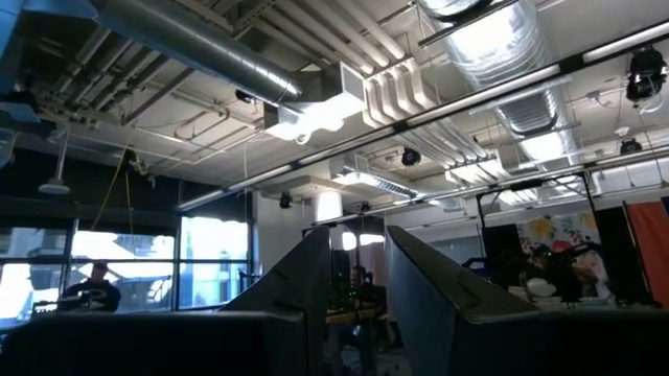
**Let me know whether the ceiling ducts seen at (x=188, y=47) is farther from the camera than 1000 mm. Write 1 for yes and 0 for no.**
1

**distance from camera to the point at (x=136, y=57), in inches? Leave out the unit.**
111.7

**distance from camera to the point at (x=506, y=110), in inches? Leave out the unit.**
119.0

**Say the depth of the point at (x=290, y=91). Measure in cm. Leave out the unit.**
276.0

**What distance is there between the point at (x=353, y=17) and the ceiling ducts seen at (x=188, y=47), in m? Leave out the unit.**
1.154

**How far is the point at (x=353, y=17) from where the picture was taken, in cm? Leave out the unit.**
244.3

